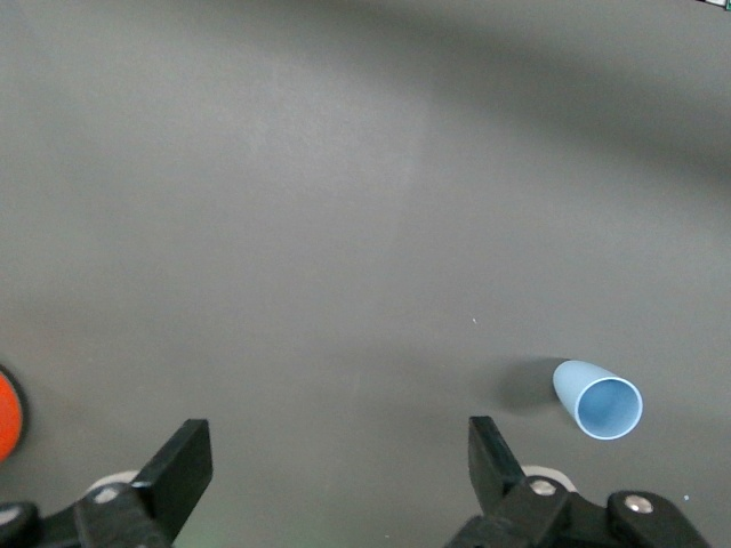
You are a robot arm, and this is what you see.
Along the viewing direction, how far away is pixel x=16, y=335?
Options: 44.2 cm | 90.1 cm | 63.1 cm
63.1 cm

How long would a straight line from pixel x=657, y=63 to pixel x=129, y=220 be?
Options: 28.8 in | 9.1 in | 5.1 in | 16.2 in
28.8 in

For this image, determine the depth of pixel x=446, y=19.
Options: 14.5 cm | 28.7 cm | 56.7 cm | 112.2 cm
56.7 cm

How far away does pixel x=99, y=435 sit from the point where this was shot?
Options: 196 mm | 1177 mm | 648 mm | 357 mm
648 mm

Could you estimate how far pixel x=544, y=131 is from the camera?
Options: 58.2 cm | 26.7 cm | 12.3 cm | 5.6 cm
58.2 cm

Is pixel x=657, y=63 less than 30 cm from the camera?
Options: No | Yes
No

